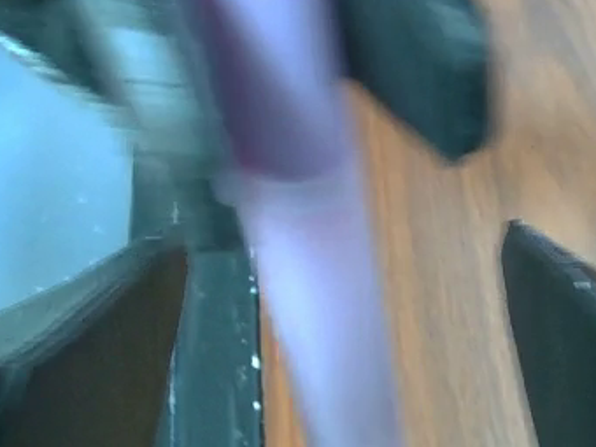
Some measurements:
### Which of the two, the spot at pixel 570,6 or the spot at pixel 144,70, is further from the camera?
the spot at pixel 570,6

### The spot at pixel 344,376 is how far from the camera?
94 mm

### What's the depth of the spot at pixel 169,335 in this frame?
142 mm

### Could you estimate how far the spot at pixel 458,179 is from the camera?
343 mm

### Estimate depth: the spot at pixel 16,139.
639 mm

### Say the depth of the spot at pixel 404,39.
58 mm

